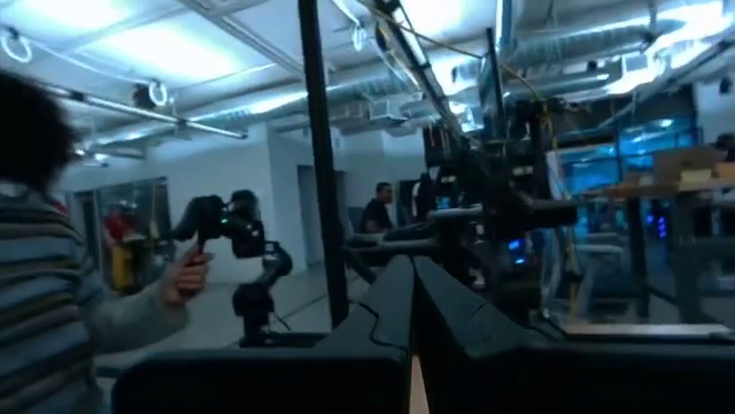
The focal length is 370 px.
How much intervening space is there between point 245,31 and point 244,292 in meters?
3.15

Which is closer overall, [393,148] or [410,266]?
[410,266]

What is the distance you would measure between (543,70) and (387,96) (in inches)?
78.53

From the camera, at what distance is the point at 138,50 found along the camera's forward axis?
12.262 ft

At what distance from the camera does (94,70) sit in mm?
3928

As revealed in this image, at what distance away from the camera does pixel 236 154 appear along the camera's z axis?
17.769 feet

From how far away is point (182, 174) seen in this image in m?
5.45

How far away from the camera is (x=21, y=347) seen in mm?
593

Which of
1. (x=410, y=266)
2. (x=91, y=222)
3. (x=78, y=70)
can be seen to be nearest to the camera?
(x=410, y=266)

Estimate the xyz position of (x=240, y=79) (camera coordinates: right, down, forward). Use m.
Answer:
(-1.610, -1.579, 4.601)

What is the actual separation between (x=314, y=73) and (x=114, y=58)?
4.11 meters

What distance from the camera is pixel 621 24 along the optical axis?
3.81 metres

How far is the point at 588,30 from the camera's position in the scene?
387.2 centimetres

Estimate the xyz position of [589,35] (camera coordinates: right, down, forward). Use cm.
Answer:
(233.3, -183.9, 394.3)

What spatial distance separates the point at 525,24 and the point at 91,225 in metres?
6.26

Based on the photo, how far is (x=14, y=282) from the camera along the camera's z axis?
0.59m

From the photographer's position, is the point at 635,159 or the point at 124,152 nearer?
the point at 635,159

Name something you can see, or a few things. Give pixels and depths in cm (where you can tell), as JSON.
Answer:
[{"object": "striped sleeve", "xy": [69, 311], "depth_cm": 66.7}, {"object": "dark handheld rig", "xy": [236, 230]}]
